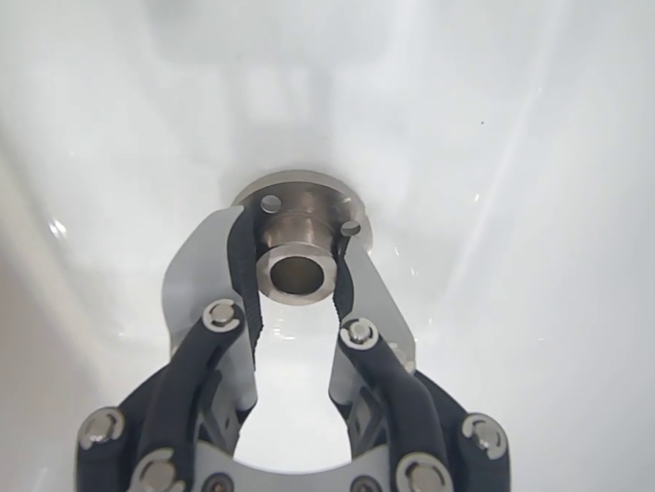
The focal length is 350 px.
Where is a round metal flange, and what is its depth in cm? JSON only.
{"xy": [301, 209], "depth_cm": 12.5}
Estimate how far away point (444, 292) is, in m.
0.161
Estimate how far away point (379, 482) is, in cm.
6.0
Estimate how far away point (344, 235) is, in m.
0.127
